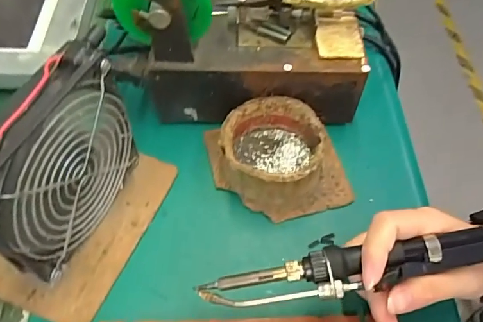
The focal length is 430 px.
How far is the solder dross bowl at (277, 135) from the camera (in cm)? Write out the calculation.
Endpoints: (218, 138), (323, 138)
True size: about 8.7 cm
Size in the image = 323 - 218 = 105 px
Distance from the camera = focal length * true size / size in the image = 430 * 8.7 / 105 = 35.6 cm
